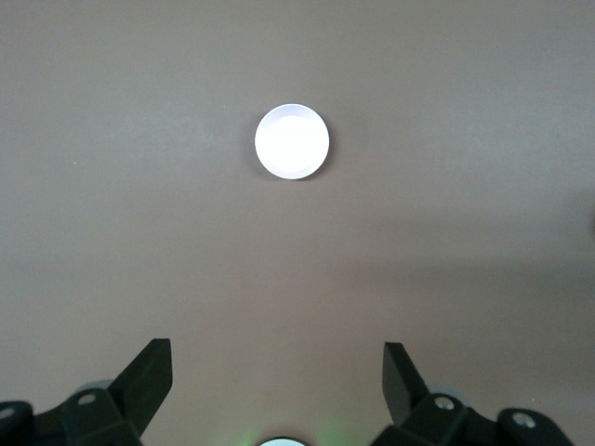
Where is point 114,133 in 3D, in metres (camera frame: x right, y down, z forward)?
(-0.324, -0.164, 0.625)

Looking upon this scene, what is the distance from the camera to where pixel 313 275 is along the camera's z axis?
2.152 feet

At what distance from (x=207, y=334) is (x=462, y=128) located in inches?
23.19

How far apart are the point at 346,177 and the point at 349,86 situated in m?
0.154

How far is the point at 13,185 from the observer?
640 mm

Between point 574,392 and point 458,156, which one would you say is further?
point 574,392

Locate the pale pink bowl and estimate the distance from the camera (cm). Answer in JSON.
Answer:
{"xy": [292, 141], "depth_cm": 62.0}

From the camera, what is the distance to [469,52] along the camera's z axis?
0.597 meters

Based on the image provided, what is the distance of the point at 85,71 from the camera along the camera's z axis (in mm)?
610

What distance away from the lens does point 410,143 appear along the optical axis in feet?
2.037

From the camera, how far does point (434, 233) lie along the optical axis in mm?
642

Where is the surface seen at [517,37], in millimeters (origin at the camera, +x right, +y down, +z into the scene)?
(360, -315, 593)

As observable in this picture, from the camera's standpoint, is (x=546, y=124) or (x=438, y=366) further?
(x=438, y=366)

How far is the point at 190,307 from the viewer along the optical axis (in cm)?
66.8

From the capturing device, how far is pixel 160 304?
0.668m

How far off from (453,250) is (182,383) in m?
0.567

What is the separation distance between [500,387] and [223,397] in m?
0.531

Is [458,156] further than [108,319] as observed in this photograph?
No
